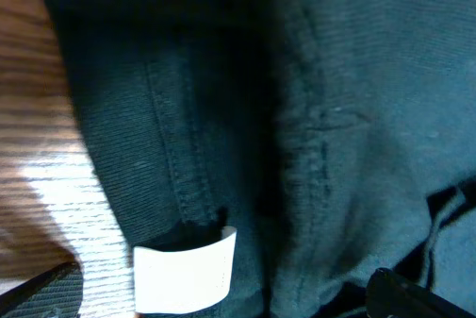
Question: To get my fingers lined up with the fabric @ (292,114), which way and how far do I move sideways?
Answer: Right: 2.0 centimetres

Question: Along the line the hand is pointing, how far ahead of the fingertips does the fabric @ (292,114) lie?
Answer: 1.6 centimetres

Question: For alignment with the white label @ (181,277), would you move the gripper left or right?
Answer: Left

